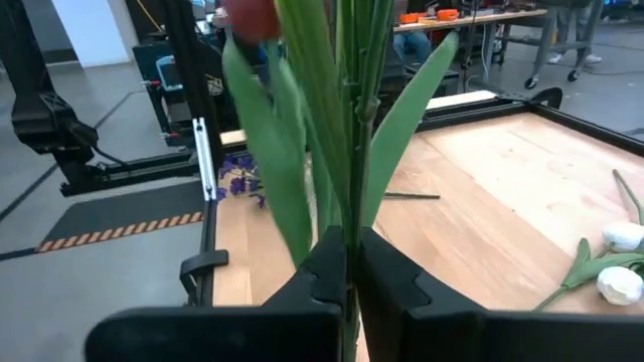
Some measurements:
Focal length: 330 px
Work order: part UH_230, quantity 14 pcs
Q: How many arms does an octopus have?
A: An octopus has eight arms.
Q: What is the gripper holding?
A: Green flower stems
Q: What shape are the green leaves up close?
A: They are long and narrow, tapering to a point.
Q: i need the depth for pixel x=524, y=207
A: Approximately 0.47 meters.
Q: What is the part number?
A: The part number is UH_230.
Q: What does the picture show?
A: A black gripper holds green-stemmed flowers above a wooden work surface in a workshop-like room, with white and purple flowers lying on the surface.
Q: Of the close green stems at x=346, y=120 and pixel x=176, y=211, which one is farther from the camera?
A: Pixel x=176, y=211.
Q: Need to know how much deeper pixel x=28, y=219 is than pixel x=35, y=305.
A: Approximately 0.61 meters.
